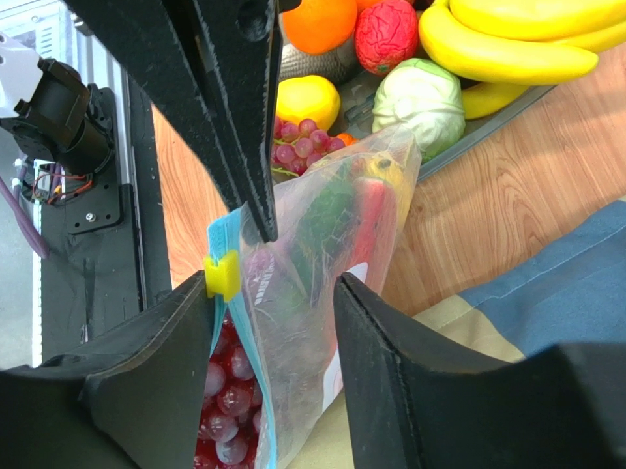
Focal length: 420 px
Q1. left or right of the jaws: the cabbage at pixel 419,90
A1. Right.

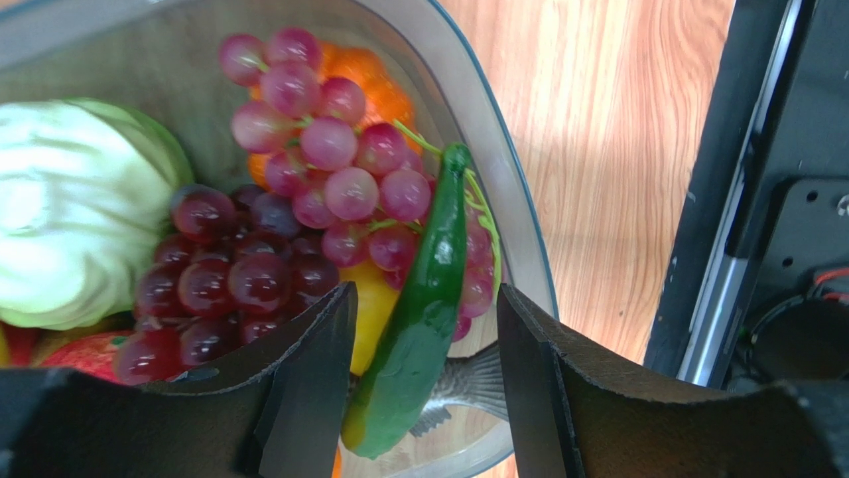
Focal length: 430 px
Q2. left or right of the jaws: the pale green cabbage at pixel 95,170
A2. Left.

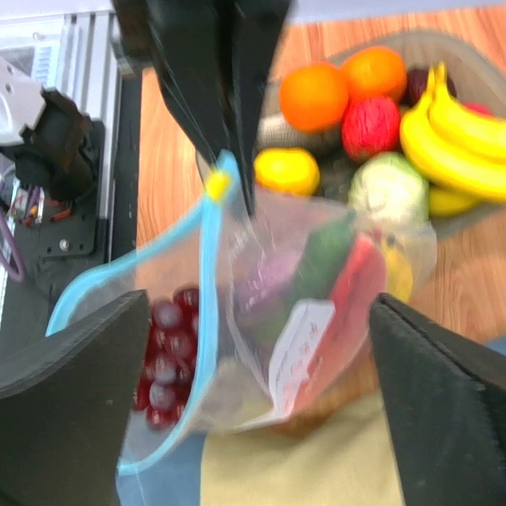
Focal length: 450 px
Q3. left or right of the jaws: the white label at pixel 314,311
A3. Right.

